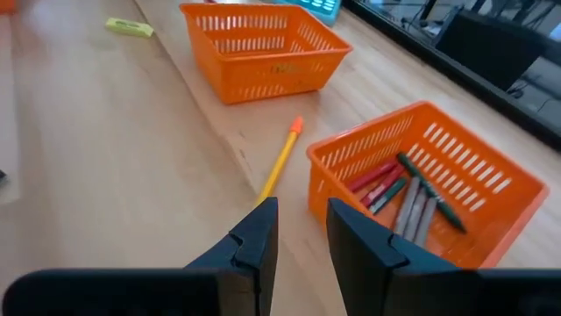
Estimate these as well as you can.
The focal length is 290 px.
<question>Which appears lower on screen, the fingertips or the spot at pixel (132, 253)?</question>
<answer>The spot at pixel (132, 253).</answer>
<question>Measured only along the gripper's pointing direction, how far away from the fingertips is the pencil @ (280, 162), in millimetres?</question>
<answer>Roughly 126 millimetres.</answer>
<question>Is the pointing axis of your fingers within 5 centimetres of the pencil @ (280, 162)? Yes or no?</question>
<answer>Yes.</answer>
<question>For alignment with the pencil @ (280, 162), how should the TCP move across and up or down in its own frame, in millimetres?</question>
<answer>10 millimetres to the left, 29 millimetres down.</answer>
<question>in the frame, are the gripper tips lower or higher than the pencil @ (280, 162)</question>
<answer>Lower.</answer>
